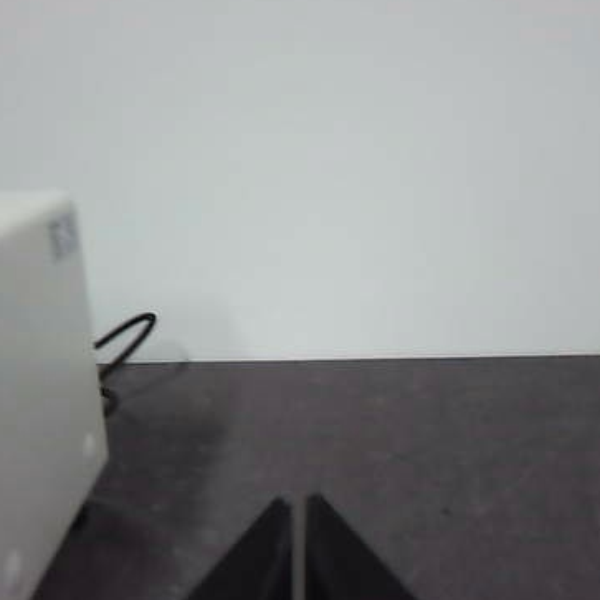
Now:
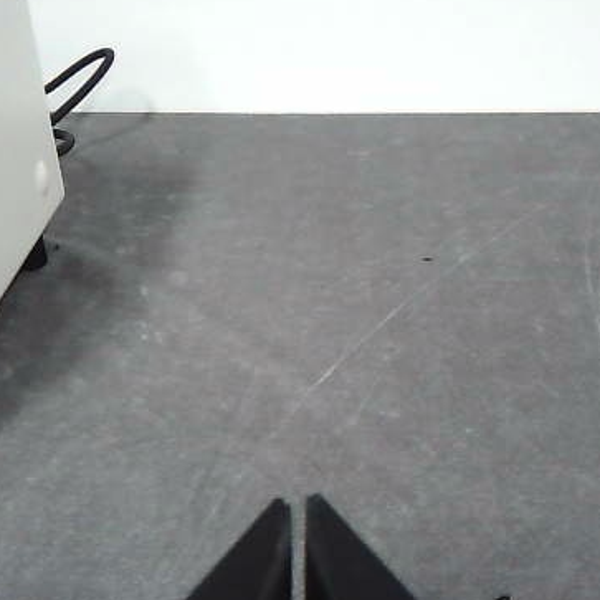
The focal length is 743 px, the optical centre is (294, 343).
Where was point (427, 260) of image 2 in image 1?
[445, 513]
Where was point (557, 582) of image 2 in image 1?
out of view
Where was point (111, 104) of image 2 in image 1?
[151, 355]
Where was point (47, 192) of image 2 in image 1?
[92, 462]
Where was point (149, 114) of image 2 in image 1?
[185, 364]
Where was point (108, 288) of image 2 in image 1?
[142, 549]
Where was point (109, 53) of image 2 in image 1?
[152, 317]
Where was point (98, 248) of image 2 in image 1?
[135, 506]
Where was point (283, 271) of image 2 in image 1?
hidden
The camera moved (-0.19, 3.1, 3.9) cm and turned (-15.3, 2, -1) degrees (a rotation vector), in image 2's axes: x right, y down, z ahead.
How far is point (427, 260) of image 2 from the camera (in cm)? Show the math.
Match in image 1: (445, 513)
Lens distortion: small
Without the rotation = (445, 513) rotated by (15.3, -2, 1) degrees = (413, 314)
Disparity in y = 314 - 260 = 54 px
Pixels from centre = 314 - 343 = -29 px
Depth = (focal length * move down - pixels from centre * move ahead) / disparity = (743 * 3.1 - (-29) * 3.9) / 54 = (2303.3 - (-113.1)) / 54 = 2416.4 / 54 = 44.7 cm
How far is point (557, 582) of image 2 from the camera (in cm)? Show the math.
Match in image 1: out of view, so can't triangulate
Depth by eye ~ 25.3 cm
